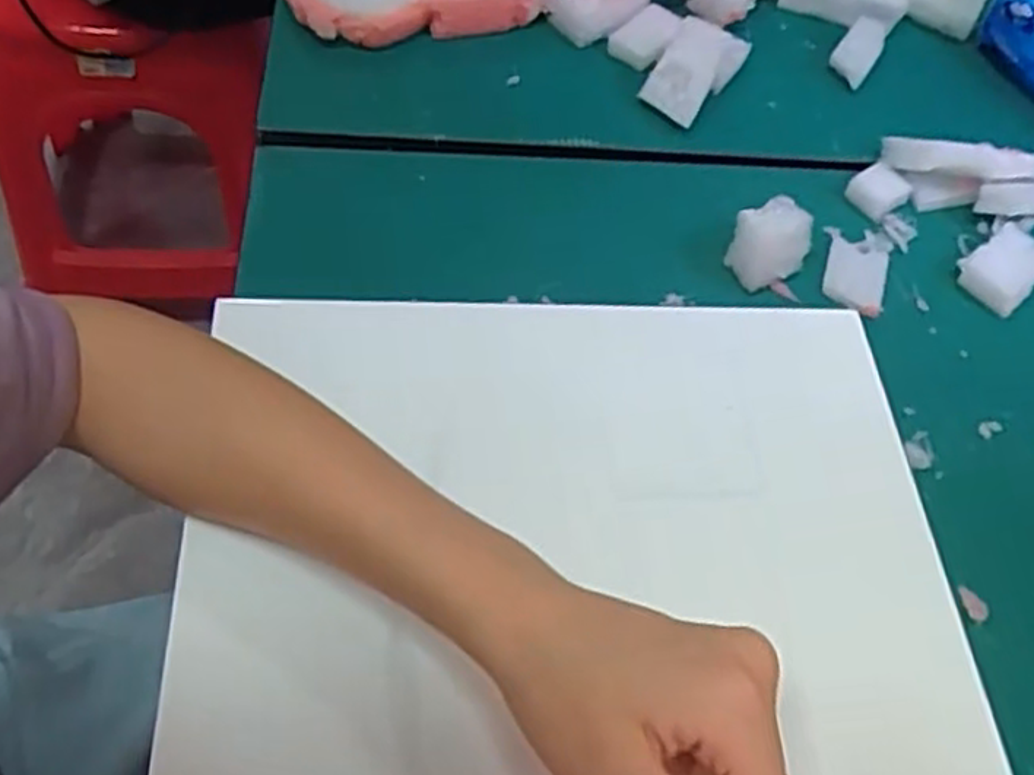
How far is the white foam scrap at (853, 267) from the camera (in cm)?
47.5
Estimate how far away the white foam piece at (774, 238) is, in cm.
46.0
